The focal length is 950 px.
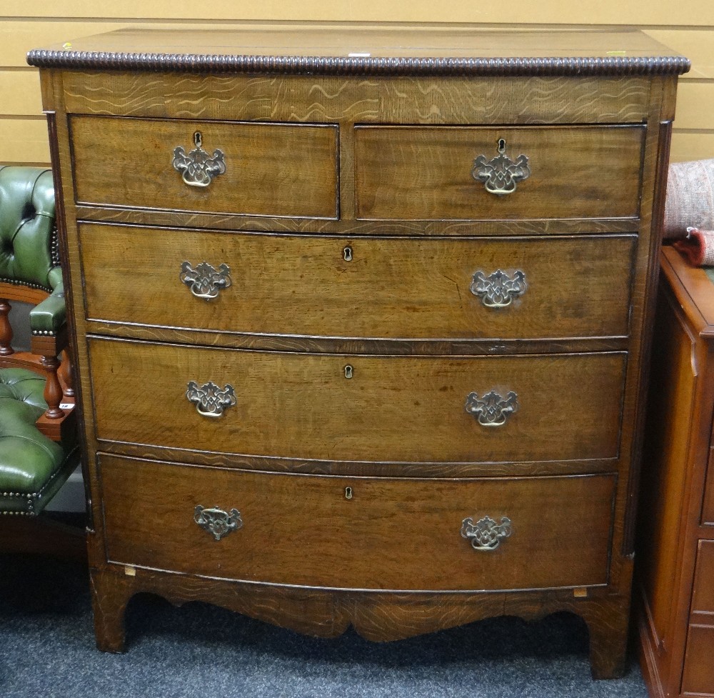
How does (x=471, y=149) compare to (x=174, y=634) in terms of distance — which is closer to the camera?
(x=471, y=149)

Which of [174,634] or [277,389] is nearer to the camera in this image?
[277,389]

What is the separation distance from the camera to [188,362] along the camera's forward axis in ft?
7.17

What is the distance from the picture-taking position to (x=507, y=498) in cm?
223

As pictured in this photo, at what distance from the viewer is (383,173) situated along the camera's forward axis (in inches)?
77.6

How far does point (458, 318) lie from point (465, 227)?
206 millimetres

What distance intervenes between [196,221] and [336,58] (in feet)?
1.52

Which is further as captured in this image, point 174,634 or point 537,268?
point 174,634

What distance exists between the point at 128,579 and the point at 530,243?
52.4 inches

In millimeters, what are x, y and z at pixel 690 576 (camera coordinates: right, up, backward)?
(759, -517, -2154)

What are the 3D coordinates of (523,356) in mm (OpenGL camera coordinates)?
(372, -18, -2109)

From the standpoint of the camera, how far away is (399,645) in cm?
259

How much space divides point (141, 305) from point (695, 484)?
51.3 inches

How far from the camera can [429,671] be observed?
249 centimetres

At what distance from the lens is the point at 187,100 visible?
1.97 m

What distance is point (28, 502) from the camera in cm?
225

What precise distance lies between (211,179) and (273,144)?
0.52 ft

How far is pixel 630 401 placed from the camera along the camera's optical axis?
2.16 meters

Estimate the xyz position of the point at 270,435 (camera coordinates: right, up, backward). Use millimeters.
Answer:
(-203, -202, -2213)

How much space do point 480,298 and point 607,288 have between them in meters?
0.28

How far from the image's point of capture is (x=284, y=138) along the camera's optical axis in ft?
6.44
